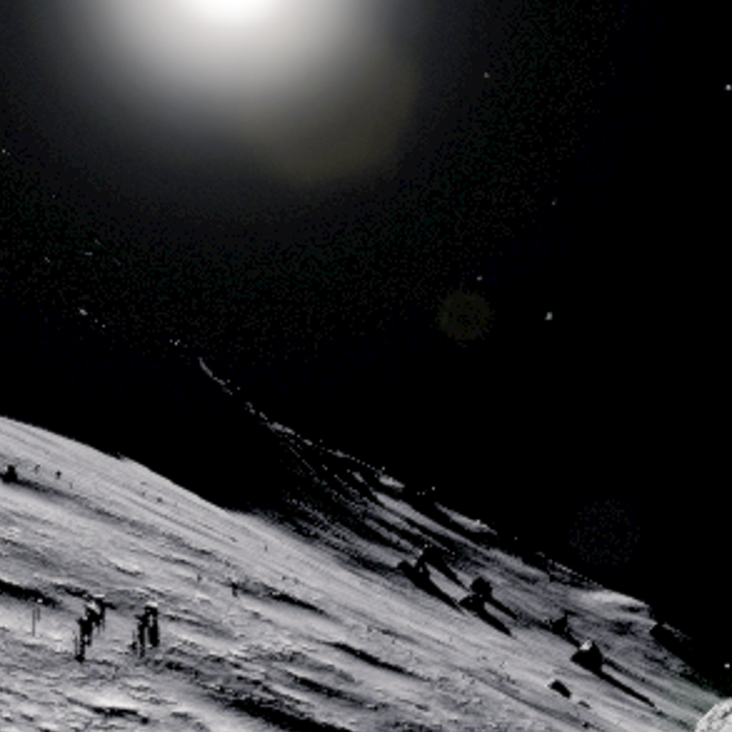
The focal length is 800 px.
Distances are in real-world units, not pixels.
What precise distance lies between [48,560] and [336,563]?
30421mm

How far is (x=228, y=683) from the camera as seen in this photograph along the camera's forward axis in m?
3.30

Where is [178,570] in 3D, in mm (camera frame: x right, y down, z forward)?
(-1088, 1311, 5227)

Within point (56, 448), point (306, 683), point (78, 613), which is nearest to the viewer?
point (78, 613)

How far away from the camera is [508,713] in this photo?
16.8 feet

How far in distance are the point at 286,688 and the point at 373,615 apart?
4852 mm

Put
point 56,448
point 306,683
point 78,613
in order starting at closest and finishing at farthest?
point 78,613
point 306,683
point 56,448

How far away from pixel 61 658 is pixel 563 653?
39243mm

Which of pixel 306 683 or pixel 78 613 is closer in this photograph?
pixel 78 613

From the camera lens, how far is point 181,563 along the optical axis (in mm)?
5543

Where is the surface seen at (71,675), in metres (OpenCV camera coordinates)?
(-0.87, 0.98, 2.66)

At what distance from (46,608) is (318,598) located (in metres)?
3.97

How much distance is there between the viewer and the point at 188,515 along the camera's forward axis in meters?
10.9

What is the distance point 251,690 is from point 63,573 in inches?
46.7

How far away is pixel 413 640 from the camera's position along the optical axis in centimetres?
754

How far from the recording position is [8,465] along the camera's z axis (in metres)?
6.44

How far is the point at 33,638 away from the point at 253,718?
30.7 inches

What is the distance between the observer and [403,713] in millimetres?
3990

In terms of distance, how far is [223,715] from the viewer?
284cm

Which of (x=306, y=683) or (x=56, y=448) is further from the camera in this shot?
(x=56, y=448)

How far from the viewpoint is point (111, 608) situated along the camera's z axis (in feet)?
12.2

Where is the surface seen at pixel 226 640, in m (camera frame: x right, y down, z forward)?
(-0.62, 1.35, 3.98)
